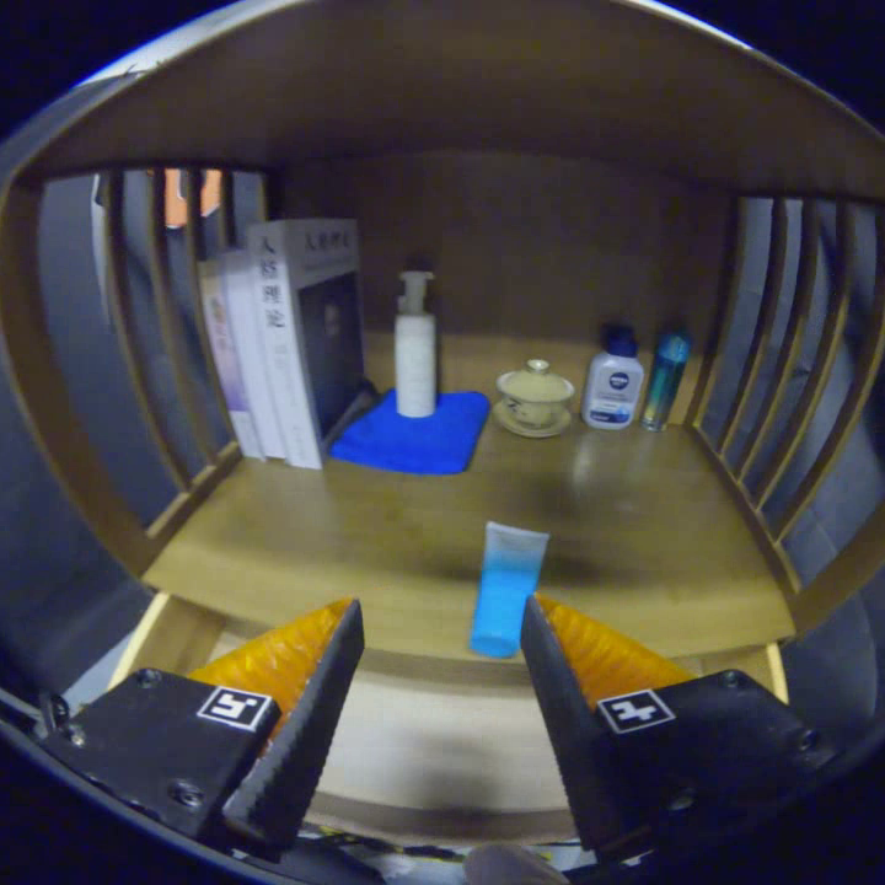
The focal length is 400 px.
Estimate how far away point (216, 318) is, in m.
0.289
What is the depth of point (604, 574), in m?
0.262
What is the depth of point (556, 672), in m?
0.092
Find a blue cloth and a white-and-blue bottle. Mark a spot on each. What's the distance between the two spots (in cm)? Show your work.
Blue cloth: pixel (401, 444), depth ≈ 38.9 cm
White-and-blue bottle: pixel (615, 382), depth ≈ 41.4 cm
Gap across the image ≈ 24.7 cm
Depth gap = 41.4 − 38.9 = 2.5 cm
Straight-line distance = √(gap across the image² + depth gap²) = √(24.7² + 2.5²) = 24.8 cm
